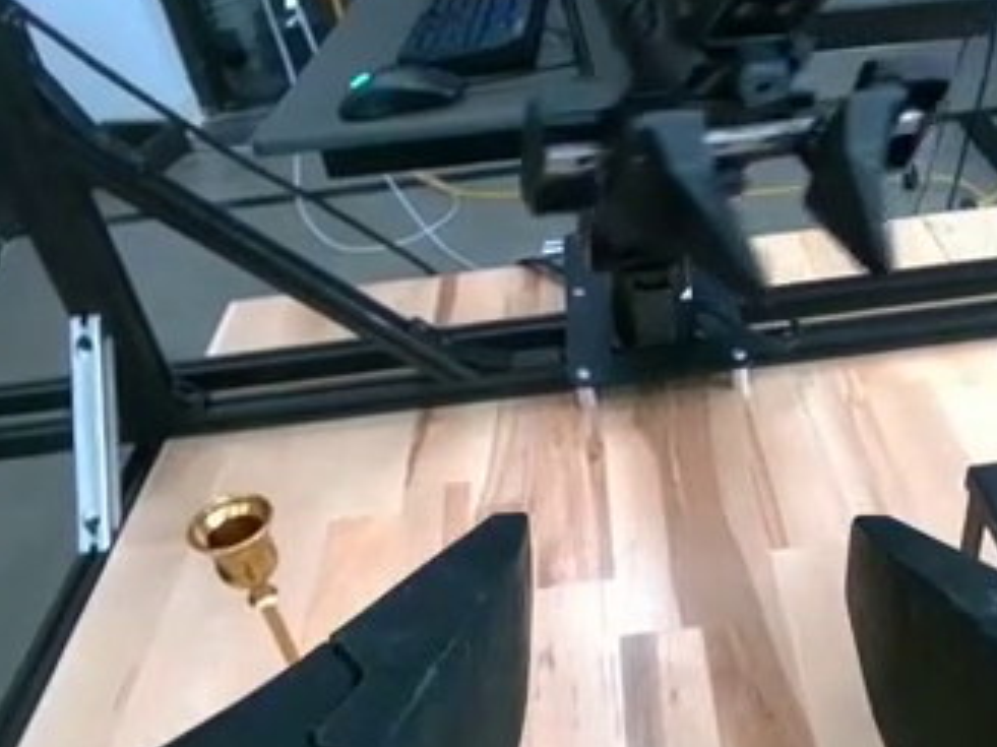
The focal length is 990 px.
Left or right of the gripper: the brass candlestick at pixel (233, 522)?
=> Pretty sure it's left.
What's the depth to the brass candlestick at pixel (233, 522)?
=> Roughly 38.8 cm.
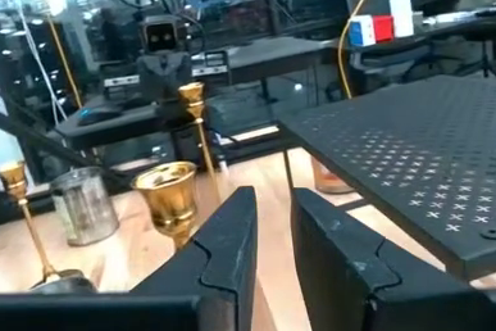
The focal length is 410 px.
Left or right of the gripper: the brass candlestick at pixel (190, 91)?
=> Pretty sure it's left.
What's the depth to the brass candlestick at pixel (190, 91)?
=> Roughly 51.8 cm.
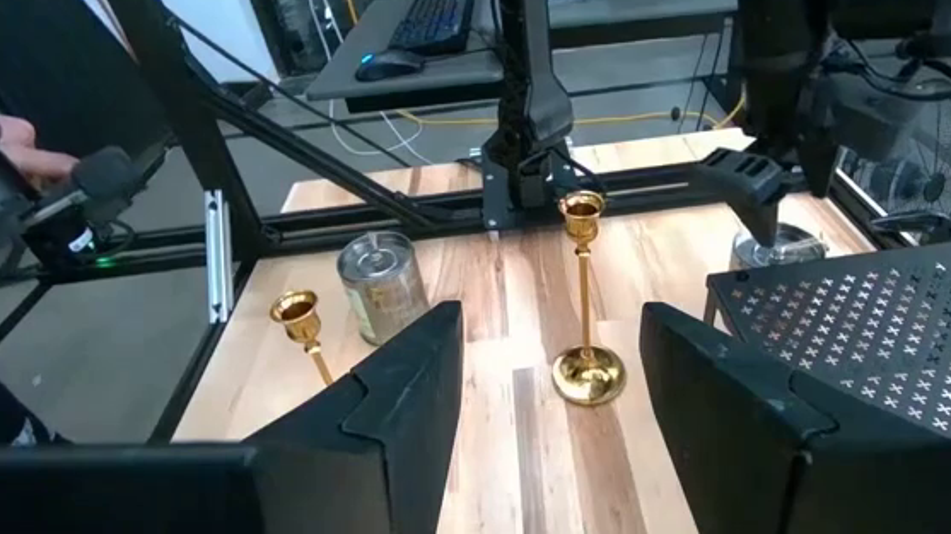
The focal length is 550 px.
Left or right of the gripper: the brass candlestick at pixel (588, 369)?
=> Pretty sure it's right.
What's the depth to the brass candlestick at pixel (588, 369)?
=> Roughly 50.2 cm.
